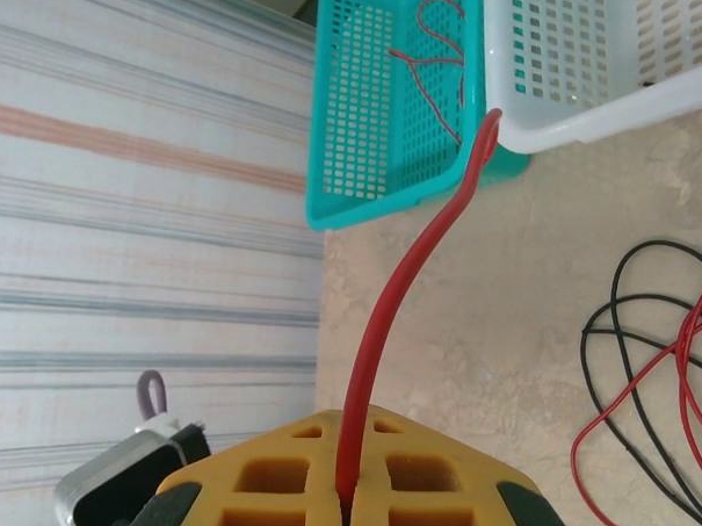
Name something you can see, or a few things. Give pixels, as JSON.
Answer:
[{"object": "red cable", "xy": [410, 266]}]

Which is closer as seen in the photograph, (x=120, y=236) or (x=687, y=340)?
(x=687, y=340)

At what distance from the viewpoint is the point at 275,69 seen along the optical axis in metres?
0.765

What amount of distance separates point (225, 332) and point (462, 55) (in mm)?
495

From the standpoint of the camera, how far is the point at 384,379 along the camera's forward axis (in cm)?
54.1

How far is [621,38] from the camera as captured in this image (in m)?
0.328

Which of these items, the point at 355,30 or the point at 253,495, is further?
the point at 355,30

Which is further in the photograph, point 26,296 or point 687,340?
point 26,296

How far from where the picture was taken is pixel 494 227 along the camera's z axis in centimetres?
42.3

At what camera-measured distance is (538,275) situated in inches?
14.84

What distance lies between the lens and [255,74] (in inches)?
29.35

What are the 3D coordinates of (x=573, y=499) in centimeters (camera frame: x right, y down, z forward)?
(16.2, 17.2, 33.0)

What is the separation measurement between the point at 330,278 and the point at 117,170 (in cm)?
33.5

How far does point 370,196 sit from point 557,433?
32.1cm

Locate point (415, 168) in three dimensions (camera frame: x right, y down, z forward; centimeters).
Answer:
(7.5, -10.8, 52.8)

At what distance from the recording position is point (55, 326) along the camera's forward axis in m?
0.579

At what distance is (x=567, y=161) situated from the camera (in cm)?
36.5

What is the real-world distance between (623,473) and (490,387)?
4.79 inches
